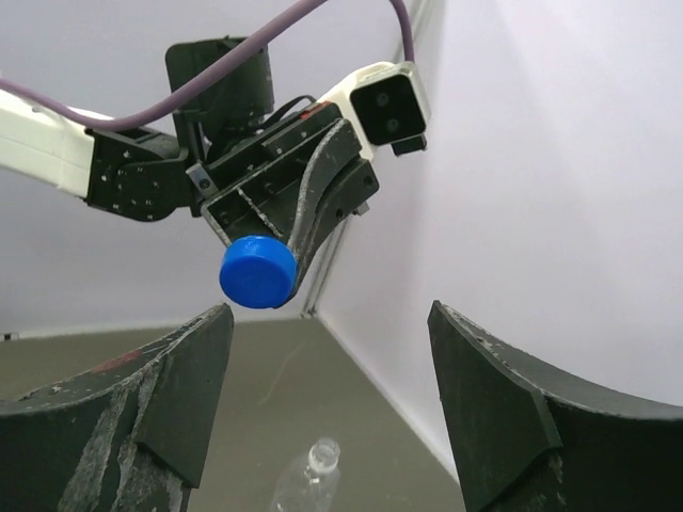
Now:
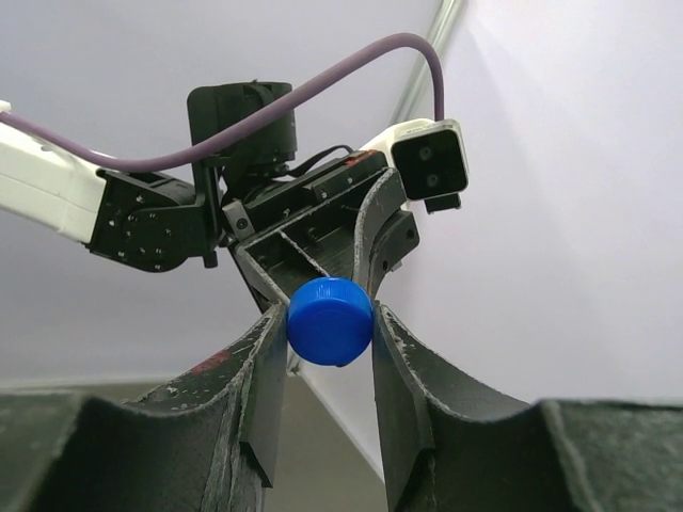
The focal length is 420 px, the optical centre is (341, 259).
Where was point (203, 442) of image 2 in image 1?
on the gripper
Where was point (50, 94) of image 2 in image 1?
[44, 44]
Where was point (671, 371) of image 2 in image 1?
[674, 298]
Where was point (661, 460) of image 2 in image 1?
on the gripper
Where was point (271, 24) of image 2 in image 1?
out of view
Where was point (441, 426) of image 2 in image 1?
on the gripper
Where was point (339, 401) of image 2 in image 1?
[354, 339]
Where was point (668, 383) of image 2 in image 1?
[670, 310]
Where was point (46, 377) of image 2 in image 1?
[78, 322]
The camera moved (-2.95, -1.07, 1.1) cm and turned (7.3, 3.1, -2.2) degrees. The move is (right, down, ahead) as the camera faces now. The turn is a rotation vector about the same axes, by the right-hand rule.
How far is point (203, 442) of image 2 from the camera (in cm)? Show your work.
Same point in image 1: it moves with the camera, so can't triangulate
Depth by eye ≈ 5.3 cm
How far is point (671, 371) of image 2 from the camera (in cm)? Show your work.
Same point in image 1: (674, 298)
Lens distortion: small
Without the rotation = (674, 298) rotated by (-7.3, -3.1, 2.2) degrees = (642, 362)
Parallax in x = 642 - 671 = -29 px
Pixels from centre = 642 - 341 = 301 px
Depth = (focal length · move right - pixels from centre · move ahead) / parallax = (420 · (-2.95) - 301 · 1.1) / (-29) = (-1239 - 331.1) / (-29) = -1570.1 / (-29) = 54.1 cm
